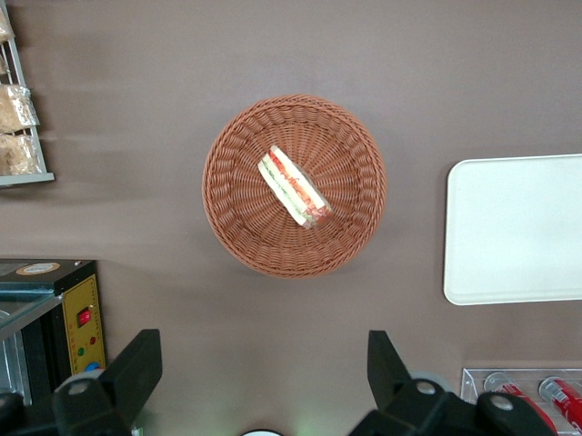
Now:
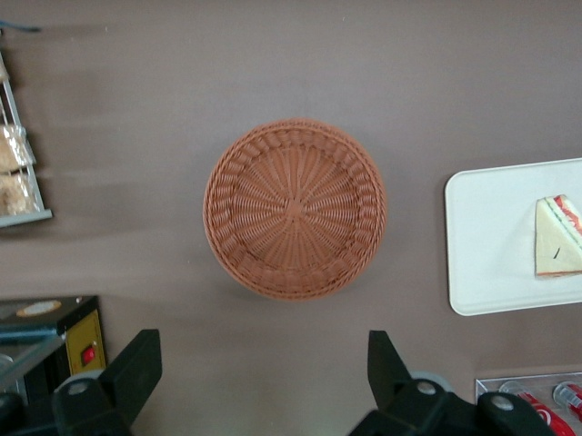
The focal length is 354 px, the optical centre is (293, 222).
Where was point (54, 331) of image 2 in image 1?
[51, 291]
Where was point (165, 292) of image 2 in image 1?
[161, 262]
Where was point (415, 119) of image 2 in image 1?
[422, 103]
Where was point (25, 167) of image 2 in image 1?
[28, 128]
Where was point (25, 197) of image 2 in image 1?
[28, 158]
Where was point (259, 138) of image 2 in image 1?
[262, 113]
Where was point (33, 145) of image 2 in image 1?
[37, 107]
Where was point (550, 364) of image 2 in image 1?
[539, 358]
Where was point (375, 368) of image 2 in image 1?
on the gripper
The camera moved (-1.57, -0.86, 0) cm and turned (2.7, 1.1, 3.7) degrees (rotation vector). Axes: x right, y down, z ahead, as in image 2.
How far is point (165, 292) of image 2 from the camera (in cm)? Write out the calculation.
Match in image 1: (161, 262)
Lens distortion: small
Without the rotation = (161, 262) rotated by (-2.7, -1.1, -3.7) degrees = (156, 288)
Parallax in x = 156 − 165 = -9 px, too small to triangulate
Depth by eye ≈ 63.6 cm
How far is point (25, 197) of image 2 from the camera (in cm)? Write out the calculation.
Match in image 1: (28, 158)
Lens distortion: small
Without the rotation = (28, 158) rotated by (-2.7, -1.1, -3.7) degrees = (16, 192)
Parallax in x = 16 − 25 = -9 px, too small to triangulate
Depth by eye ≈ 56.5 cm
